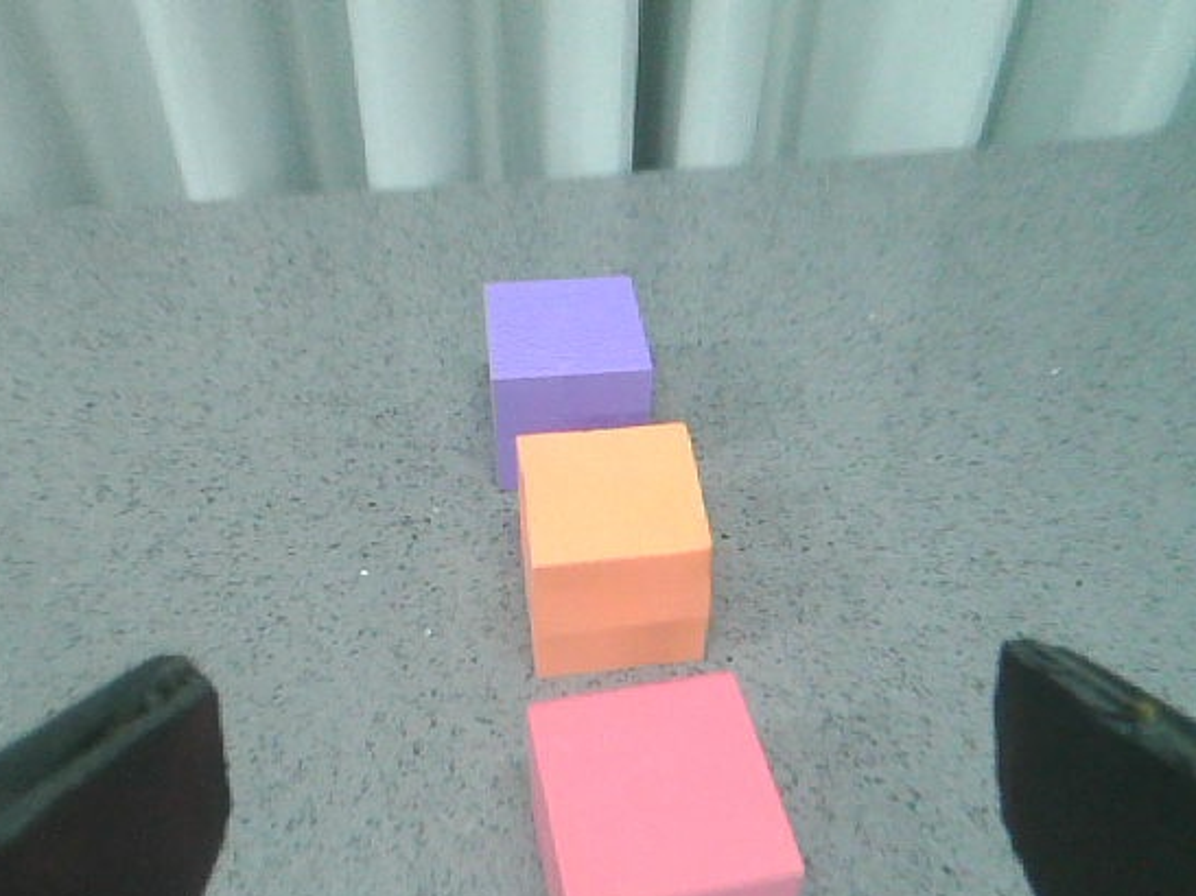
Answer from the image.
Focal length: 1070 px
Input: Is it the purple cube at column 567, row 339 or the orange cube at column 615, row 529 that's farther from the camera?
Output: Farther: the purple cube
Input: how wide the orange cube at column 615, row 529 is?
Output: Something like 5.9 cm.
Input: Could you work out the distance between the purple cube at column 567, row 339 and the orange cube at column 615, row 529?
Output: Estimated: 10.0 cm.
